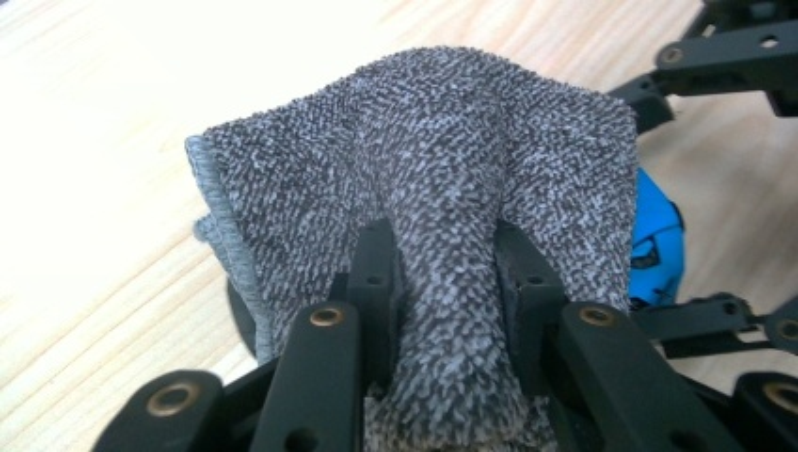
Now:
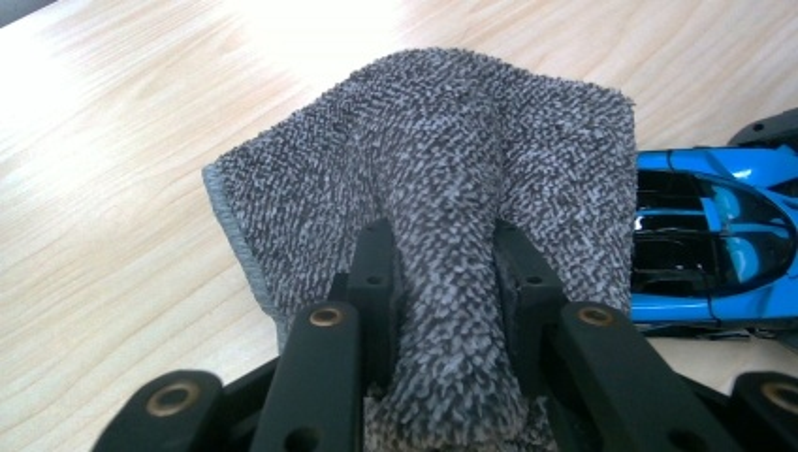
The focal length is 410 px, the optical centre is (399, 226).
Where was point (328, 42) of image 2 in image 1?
[178, 80]
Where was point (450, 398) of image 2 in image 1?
moved
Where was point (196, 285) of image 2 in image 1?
[40, 352]
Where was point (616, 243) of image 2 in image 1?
moved
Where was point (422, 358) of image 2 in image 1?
moved
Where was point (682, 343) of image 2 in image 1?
hidden
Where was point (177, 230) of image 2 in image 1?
[21, 296]
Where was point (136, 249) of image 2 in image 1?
out of view
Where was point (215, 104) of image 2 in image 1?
[63, 157]
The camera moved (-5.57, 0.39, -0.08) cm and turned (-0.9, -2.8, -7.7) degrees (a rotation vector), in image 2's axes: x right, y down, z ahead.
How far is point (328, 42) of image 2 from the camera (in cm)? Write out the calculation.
Match in image 1: (178, 80)
Lens distortion: small
With the camera's turn undone = (178, 80) rotated by (0.9, 2.8, 7.7) degrees = (223, 50)
Disparity in x = 223 - 328 = -105 px
Pixels from centre = 223 - 399 = -176 px
Depth = (focal length * move right - pixels from centre * move ahead) / disparity = (410 * (-5.57) - (-176) * (-0.08)) / (-105) = (-2283.7 - 14.08) / (-105) = -2297.78 / (-105) = 21.9 cm
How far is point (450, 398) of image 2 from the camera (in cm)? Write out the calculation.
Match in image 1: it moved, so can't triangulate
Depth by eye ≈ 6.5 cm
